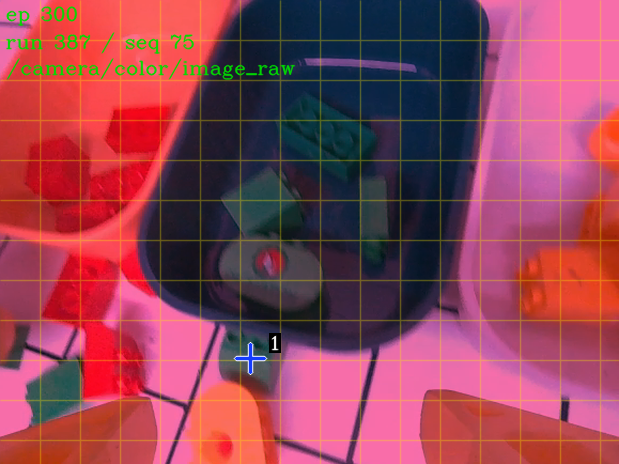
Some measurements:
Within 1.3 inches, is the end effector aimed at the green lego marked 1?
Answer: No.
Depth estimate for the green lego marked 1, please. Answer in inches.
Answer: 9.1
